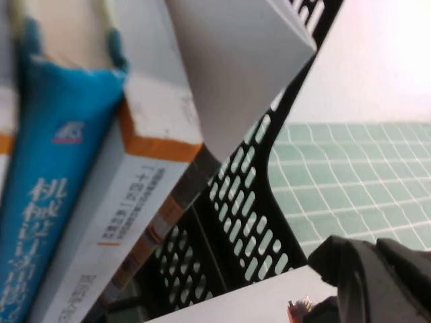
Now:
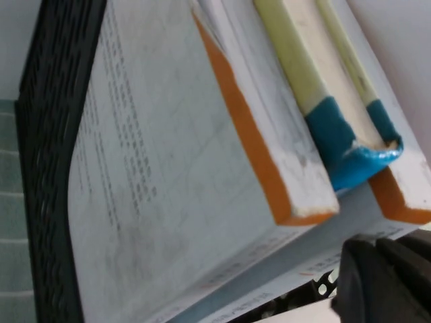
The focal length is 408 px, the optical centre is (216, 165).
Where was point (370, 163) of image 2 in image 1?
[72, 83]
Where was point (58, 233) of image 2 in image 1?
out of view
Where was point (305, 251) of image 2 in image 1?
[86, 214]
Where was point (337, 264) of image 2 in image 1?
[134, 227]
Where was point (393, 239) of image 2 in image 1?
[169, 186]
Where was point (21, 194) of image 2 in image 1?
out of view
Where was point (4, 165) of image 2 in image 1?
out of view
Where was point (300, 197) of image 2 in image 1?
out of view
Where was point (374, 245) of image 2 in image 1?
on the gripper
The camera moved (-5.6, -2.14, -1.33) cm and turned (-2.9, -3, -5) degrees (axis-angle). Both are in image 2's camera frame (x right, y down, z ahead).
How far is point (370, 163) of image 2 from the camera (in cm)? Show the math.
In image 1: (72, 83)
Lens distortion: small
With the camera's turn undone = (72, 83) rotated by (2.9, 3, 5) degrees = (102, 52)
Parallax in x = 102 - 370 = -268 px
Pixels from centre = 102 - 216 = -114 px
Depth = (focal length * move right - pixels from centre * move ahead) / parallax = (408 * (-5.6) - (-114) * (-1.33)) / (-268) = (-2284.8 - 151.62) / (-268) = -2436.42 / (-268) = 9.1 cm
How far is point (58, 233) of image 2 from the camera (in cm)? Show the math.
In image 1: out of view, so can't triangulate
Depth ≈ 25.6 cm
